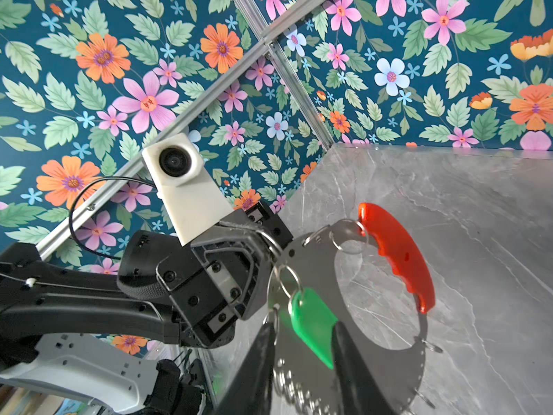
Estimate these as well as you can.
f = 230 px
Checking: how far is the point at x=349, y=134 from my camera right now?
=> Close to 78.4 cm.
Please estimate how far the point at x=361, y=155 lies from the point at x=196, y=73.
=> 52.8 cm
how far away is the point at x=178, y=393 from the point at x=349, y=134
=> I'd say 78.9 cm.
The point at x=195, y=219 is how far from the point at x=537, y=289?
=> About 43.0 cm, straight-line.
Estimate how far from the lens the point at x=45, y=217 is.
=> 60.5 cm or so.
What's the depth of the point at x=178, y=393 in this frame?
=> It's about 48.9 cm away.
How much farther away does the point at x=361, y=155 sit than the point at x=537, y=289?
=> 42.4 cm, approximately.
